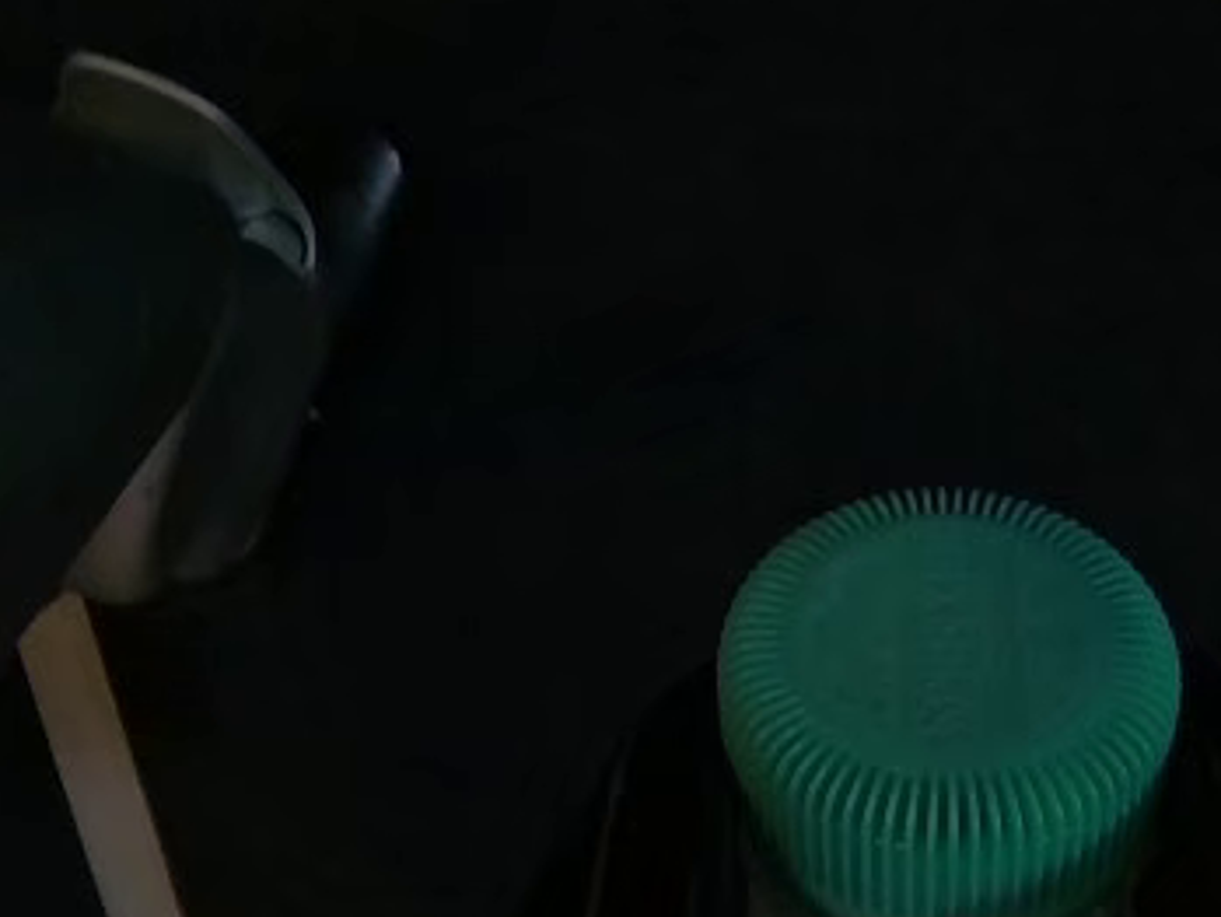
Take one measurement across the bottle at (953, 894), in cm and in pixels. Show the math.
Physical size ≈ 2.2 cm
Endpoints: (753, 894), (1121, 894)
Size in the image = 1121 - 753 = 368 px
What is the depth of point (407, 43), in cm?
55.1
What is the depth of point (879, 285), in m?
0.628
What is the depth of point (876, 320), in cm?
63.2
